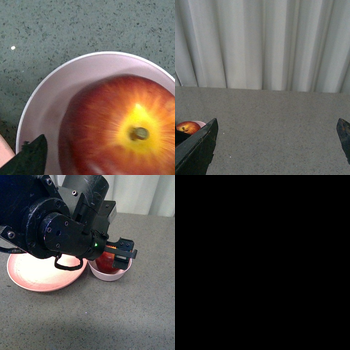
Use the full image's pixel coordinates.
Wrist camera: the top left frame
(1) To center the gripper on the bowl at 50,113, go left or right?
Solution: left
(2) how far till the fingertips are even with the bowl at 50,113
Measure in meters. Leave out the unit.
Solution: 0.034
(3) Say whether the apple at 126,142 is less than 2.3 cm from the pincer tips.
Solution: Yes
